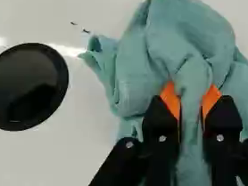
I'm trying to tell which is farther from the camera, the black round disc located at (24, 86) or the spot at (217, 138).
black round disc located at (24, 86)

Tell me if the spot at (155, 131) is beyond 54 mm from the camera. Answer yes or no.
Yes.

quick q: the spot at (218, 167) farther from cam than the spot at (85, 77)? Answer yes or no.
No.

